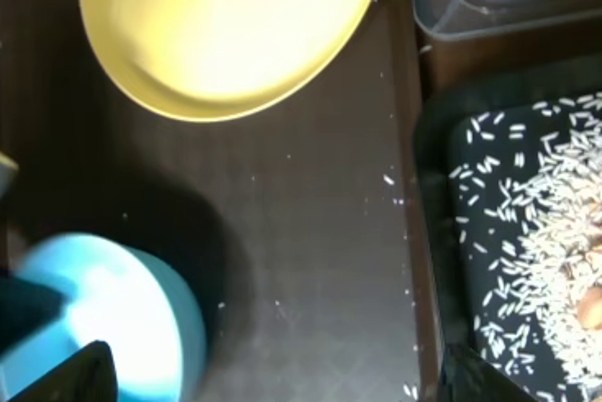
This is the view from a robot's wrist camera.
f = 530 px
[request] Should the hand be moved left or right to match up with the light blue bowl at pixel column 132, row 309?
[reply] Left
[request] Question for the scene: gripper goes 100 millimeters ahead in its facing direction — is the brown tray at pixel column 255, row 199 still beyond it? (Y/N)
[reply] Y
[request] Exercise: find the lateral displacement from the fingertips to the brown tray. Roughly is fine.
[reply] 10 millimeters left
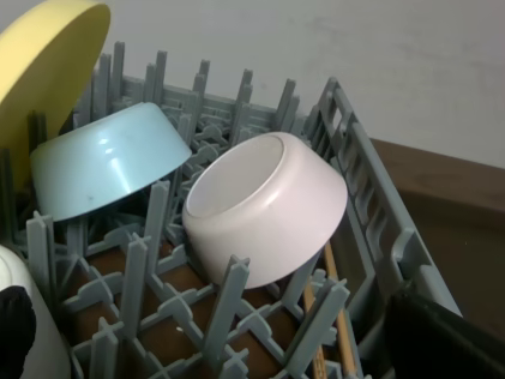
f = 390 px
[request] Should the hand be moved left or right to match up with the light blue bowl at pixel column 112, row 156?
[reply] Left
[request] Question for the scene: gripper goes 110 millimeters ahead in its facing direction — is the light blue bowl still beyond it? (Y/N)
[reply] Y
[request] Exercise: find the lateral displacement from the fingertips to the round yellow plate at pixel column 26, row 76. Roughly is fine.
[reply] 73 millimeters left
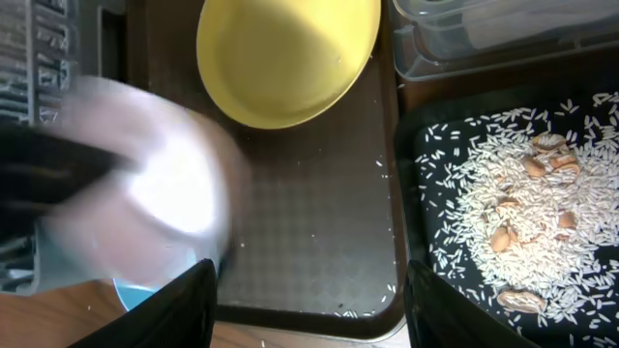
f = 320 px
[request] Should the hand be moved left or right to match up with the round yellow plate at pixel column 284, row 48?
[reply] Left
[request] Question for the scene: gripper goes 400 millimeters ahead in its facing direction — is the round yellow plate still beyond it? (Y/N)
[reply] N
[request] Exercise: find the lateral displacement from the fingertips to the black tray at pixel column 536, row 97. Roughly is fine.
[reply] 159 millimeters right
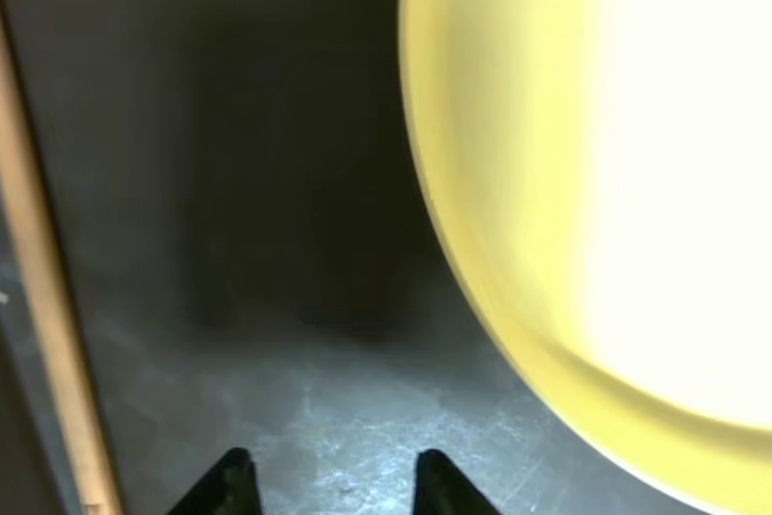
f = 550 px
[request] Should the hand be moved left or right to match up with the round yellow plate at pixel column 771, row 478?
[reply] Right
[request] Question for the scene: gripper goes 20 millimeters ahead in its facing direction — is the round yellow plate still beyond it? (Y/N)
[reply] N
